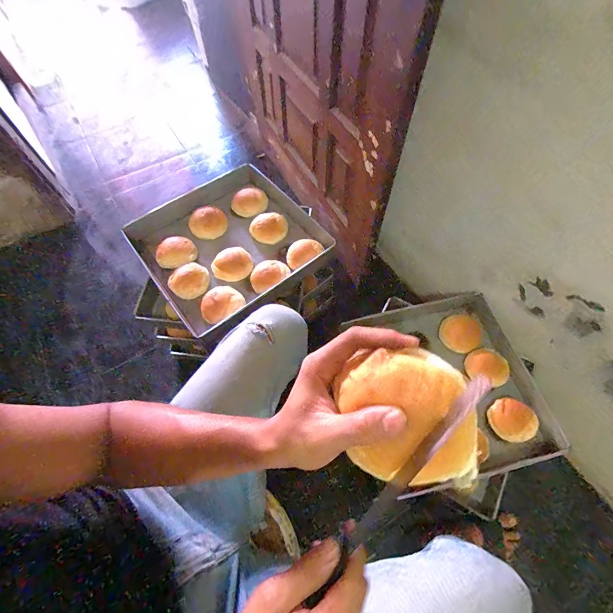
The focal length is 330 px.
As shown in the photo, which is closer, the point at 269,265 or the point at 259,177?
the point at 269,265

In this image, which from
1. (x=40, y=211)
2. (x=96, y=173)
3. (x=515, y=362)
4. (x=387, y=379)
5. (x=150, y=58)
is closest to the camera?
(x=387, y=379)

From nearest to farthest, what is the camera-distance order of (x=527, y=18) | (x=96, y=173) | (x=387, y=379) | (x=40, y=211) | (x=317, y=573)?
(x=387, y=379) < (x=317, y=573) < (x=527, y=18) < (x=40, y=211) < (x=96, y=173)

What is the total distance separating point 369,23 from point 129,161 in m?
1.41

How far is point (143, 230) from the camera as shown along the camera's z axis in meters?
0.89

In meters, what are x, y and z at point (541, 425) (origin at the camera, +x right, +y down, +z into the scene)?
(0.548, 0.277, 0.763)

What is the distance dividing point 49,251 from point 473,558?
1.61 metres

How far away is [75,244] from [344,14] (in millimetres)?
1247

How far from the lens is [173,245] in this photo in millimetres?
850

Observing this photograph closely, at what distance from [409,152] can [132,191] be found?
3.970 ft

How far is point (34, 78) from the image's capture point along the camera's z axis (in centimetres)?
168.0

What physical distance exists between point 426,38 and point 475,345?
691mm

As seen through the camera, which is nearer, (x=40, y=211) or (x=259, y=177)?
(x=259, y=177)

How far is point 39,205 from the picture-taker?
4.667ft

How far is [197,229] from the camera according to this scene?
3.048ft

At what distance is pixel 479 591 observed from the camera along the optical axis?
14.99 inches

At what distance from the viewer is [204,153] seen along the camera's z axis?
1618 mm

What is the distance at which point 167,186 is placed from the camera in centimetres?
152.6

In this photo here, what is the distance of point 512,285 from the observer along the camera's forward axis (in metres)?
0.85

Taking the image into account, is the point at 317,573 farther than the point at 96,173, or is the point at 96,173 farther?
the point at 96,173

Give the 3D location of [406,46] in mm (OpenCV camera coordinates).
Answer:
(184, -478, 601)

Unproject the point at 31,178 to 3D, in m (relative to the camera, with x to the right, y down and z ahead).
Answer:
(-1.108, -0.515, 1.314)

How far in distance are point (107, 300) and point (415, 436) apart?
1.23 m
